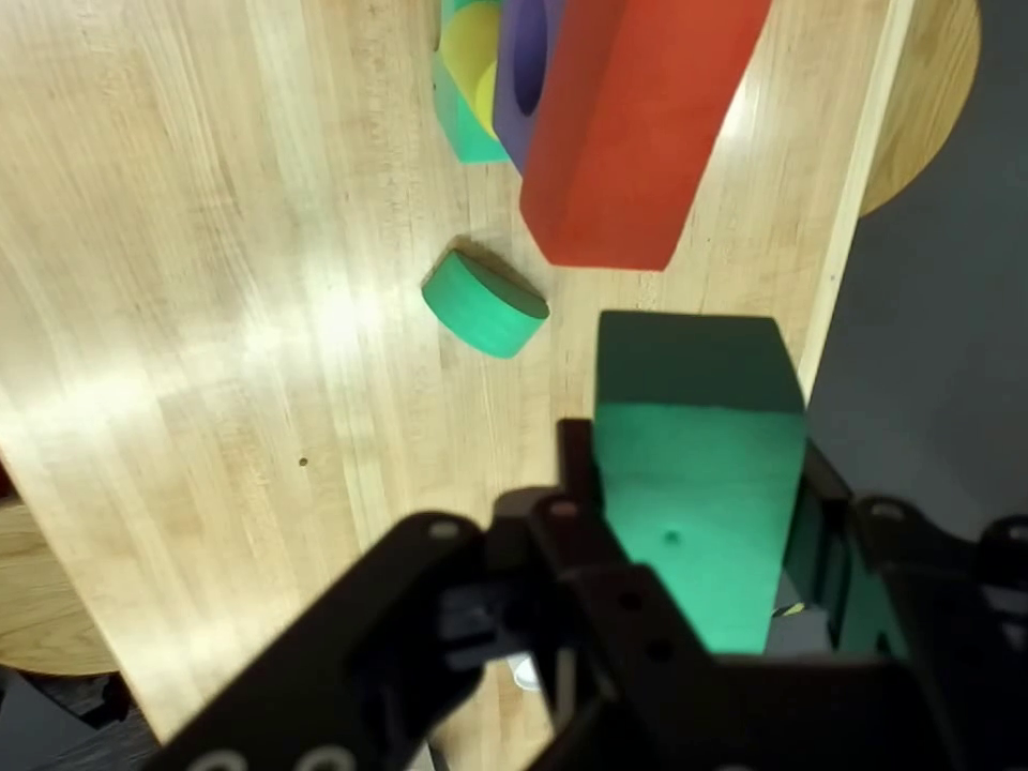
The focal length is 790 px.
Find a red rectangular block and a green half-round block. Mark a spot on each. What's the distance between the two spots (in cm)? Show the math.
Red rectangular block: pixel (641, 130), depth ~ 19.3 cm
Green half-round block: pixel (486, 308), depth ~ 48.4 cm
Gap across the image ~ 6.0 cm
Depth gap = 48.4 - 19.3 = 29.1 cm
Distance = sqrt(gap across the image**2 + depth gap**2) = sqrt(6.0**2 + 29.1**2) = 29.7 cm
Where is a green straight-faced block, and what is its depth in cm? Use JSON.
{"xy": [694, 503], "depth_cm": 14.9}
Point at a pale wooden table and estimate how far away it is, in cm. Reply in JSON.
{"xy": [176, 375], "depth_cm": 49.9}
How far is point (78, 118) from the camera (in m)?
0.40
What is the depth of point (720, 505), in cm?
14.9
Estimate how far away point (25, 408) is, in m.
0.49
